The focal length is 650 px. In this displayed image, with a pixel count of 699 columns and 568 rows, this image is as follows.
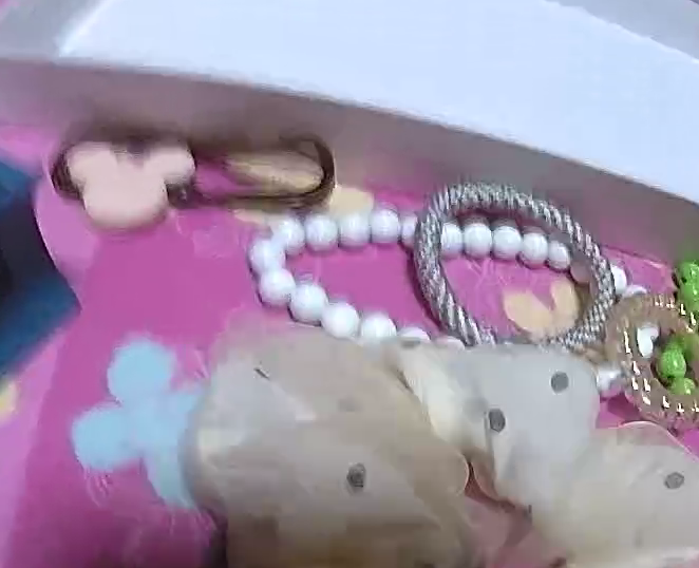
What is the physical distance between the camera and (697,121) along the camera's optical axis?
0.931 ft

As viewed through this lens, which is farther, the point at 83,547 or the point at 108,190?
the point at 108,190

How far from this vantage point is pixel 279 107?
0.178m

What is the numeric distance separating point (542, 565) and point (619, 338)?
0.082 m

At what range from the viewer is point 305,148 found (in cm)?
18.9

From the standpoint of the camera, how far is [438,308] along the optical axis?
16.6 centimetres

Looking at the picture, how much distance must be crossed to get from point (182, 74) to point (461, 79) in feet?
0.401

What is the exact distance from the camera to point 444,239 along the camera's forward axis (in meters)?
0.181

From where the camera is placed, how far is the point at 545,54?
0.934 feet

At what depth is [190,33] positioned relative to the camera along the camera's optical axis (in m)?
0.240

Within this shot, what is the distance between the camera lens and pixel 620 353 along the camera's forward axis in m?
0.163

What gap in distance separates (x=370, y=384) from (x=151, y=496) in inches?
2.10

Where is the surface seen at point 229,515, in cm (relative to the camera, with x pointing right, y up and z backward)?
(-2.0, -3.7, -10.0)

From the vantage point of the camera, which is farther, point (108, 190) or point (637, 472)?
point (108, 190)

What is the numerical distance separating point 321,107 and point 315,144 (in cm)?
1.4

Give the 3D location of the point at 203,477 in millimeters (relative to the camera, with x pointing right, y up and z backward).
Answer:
(-25, -33, -106)

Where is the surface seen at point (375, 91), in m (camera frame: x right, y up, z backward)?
(0.009, 0.071, -0.231)

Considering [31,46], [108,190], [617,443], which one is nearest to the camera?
[617,443]

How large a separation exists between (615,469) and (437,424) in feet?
0.118

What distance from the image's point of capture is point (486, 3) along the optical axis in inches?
12.17

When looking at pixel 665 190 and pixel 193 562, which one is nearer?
pixel 193 562

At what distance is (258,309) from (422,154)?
66 millimetres

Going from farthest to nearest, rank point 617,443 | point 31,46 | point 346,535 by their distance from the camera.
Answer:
1. point 31,46
2. point 617,443
3. point 346,535
